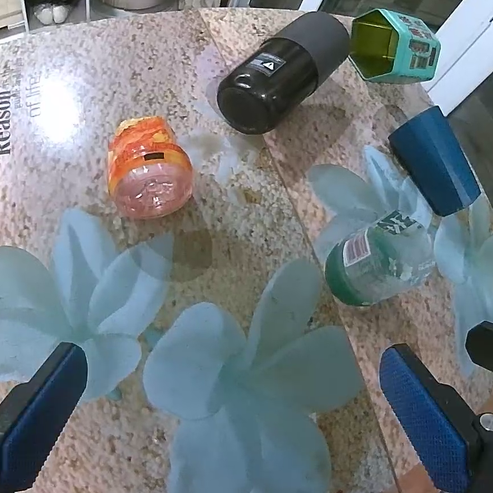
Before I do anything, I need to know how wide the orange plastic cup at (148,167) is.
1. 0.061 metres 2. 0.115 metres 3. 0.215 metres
1.
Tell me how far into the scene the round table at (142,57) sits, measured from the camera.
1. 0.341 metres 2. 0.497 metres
1.
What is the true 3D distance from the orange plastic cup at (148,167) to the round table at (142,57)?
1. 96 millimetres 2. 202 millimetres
2.
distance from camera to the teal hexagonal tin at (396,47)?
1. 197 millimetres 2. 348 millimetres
2.
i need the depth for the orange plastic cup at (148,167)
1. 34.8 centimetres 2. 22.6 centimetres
2.
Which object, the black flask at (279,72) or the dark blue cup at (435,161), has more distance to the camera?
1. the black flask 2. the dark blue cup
2.
